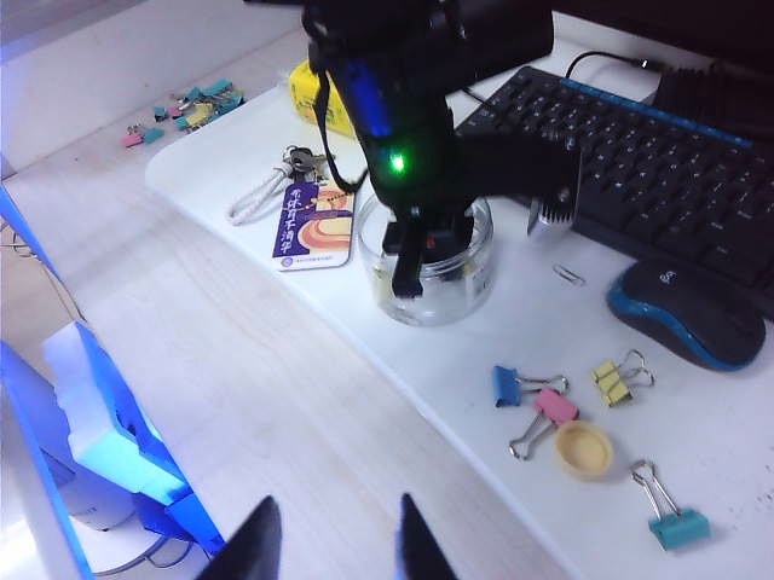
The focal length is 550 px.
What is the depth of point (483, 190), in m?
0.33
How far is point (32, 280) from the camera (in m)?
1.47
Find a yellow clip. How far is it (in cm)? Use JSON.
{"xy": [613, 386], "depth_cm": 35.1}
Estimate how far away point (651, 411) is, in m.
0.35
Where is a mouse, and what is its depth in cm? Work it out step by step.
Pixel: (689, 311)
Edges: (667, 347), (709, 278)
Span in pixels = √((709 - 667)² + (347 - 278)²) = 81 px
Physical span ≈ 5.3 cm
Distance from the camera = focal length · physical span / span in pixels = 550 · 5.3 / 81 = 36.0 cm
